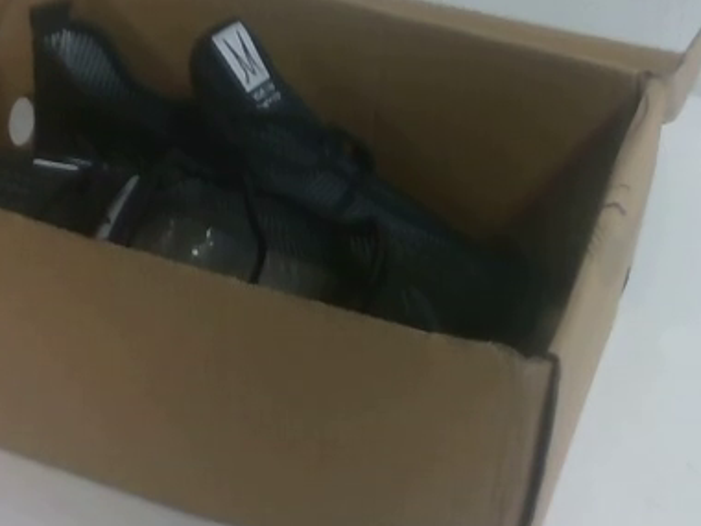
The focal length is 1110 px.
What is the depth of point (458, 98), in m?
0.526
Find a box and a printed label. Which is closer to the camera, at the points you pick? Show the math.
Box: at (393, 453), depth ≈ 35.8 cm
Printed label: at (233, 43), depth ≈ 49.5 cm
Comparison: 35.8 < 49.5
Closer to the camera: box
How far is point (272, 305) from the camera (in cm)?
34.0
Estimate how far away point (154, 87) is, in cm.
58.5
